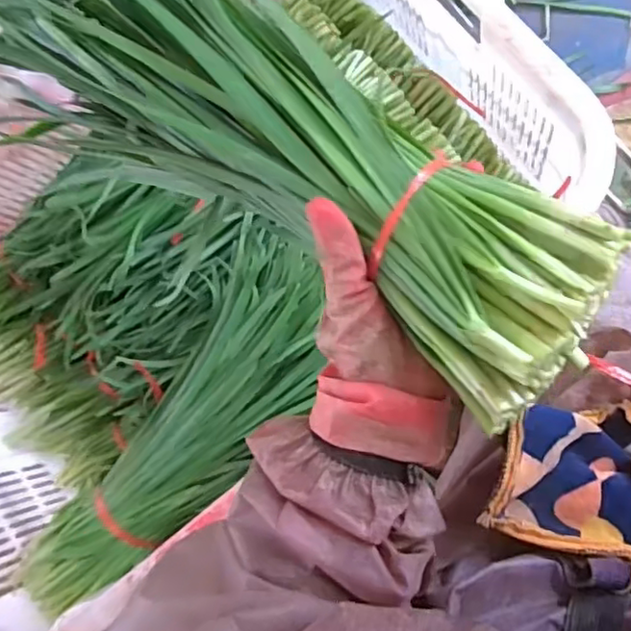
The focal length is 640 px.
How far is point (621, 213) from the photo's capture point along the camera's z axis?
0.54 metres

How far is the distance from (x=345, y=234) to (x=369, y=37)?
0.51m

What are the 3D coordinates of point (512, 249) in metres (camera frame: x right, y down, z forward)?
(0.089, -0.030, 0.270)

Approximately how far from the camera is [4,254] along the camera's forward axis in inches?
31.13

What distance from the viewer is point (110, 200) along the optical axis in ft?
2.30

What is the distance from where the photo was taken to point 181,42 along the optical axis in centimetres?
34.2

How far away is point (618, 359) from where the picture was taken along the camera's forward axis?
14.93 inches

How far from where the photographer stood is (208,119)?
1.113 ft

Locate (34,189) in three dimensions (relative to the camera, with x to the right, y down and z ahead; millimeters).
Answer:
(-303, -146, 804)

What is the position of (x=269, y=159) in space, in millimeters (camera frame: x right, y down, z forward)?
(-18, -78, 325)

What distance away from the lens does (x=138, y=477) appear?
2.154ft

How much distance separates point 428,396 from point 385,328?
0.04m

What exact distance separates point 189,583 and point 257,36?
0.29 m

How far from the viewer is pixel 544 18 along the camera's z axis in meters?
0.81

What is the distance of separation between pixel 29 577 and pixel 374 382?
19.30 inches

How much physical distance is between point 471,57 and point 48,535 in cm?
60.7

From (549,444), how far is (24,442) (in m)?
0.64

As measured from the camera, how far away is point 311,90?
0.33 metres
